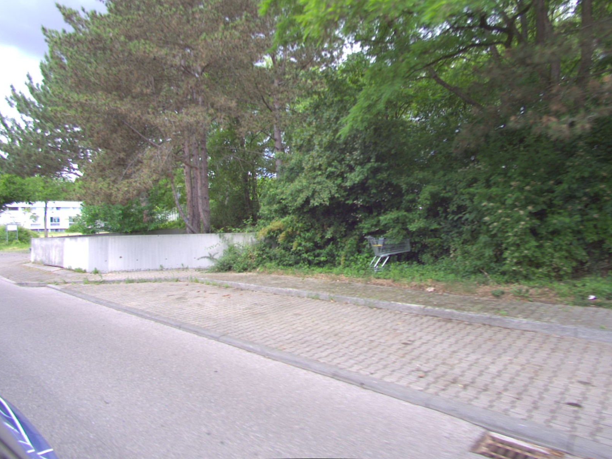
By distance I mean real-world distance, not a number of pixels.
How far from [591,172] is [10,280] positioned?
15.8 m

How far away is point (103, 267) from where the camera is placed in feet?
40.0

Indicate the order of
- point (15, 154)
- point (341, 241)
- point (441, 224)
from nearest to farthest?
point (441, 224)
point (341, 241)
point (15, 154)

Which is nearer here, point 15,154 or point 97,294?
point 97,294

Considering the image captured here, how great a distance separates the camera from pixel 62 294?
950cm

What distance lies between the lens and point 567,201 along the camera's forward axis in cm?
672

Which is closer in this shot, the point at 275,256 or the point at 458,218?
the point at 458,218

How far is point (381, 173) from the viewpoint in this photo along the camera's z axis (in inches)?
380

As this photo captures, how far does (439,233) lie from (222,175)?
1961 cm

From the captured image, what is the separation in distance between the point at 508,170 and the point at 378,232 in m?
3.83

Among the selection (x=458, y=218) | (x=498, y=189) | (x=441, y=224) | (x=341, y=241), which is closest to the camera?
(x=498, y=189)

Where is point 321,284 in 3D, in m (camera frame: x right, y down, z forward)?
(0.36, 1.21, 8.56)

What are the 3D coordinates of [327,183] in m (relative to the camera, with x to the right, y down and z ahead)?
(0.56, -1.13, 9.64)

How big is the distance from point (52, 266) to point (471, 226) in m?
14.4

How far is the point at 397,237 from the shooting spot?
1023cm

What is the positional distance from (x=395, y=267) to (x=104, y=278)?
821cm

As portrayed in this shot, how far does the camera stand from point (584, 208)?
258 inches

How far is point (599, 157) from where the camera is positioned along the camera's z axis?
263 inches

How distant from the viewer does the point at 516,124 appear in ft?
18.0

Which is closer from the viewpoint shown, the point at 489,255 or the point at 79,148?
the point at 489,255

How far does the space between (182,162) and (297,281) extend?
213 inches

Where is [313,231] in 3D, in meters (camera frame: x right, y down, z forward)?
(0.21, 0.06, 11.10)

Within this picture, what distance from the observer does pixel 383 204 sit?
34.3 feet
